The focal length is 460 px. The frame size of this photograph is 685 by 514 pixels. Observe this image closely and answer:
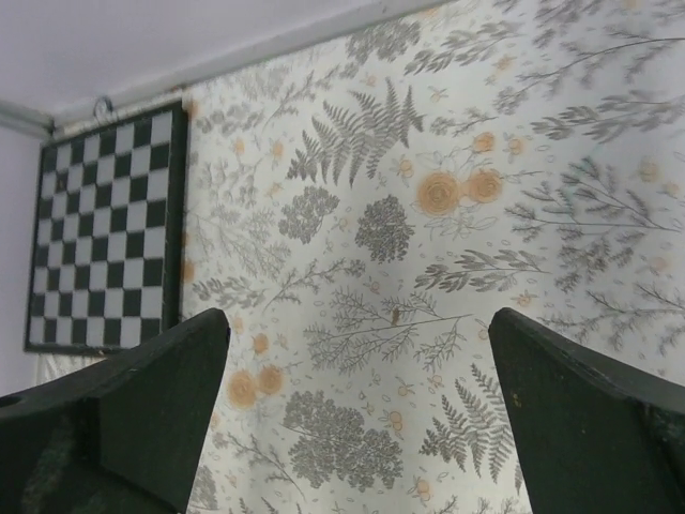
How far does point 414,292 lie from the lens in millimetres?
410

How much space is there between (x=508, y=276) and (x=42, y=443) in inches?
13.89

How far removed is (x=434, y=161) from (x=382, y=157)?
52 millimetres

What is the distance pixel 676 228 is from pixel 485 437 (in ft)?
0.692

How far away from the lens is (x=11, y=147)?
75.1cm

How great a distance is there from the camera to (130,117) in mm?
617

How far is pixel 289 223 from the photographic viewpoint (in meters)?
0.490

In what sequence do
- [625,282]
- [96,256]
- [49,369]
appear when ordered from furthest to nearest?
[49,369] > [96,256] > [625,282]

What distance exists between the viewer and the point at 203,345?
12.8cm

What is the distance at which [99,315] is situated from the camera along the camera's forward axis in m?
0.602

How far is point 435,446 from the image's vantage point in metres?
0.384

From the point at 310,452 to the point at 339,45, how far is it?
0.412 meters

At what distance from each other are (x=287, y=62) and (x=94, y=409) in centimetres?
50.3

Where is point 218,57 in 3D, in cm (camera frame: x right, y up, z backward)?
(-15.3, 24.7, -58.1)

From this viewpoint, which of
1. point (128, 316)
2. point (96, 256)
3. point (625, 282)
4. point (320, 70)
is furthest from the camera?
point (96, 256)

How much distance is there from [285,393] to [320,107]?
0.973 feet

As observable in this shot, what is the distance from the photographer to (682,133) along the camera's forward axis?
1.052 ft

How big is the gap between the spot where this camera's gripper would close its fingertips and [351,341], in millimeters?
293

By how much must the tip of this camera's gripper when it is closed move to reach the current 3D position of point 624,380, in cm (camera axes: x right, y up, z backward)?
(4.8, -0.3, 6.5)

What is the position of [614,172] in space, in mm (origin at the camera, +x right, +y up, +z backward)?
(206, 63, -340)

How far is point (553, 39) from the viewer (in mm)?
375

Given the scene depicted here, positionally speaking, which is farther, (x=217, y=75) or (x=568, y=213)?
(x=217, y=75)

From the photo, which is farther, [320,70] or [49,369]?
[49,369]

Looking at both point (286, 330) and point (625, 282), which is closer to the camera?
point (625, 282)

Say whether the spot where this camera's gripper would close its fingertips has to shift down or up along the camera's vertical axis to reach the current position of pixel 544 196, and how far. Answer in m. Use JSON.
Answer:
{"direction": "up", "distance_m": 0.068}

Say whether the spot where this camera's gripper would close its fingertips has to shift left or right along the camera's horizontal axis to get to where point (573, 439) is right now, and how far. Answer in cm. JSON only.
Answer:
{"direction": "right", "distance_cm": 4.1}

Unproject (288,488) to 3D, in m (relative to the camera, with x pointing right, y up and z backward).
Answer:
(-0.053, -0.228, -0.452)
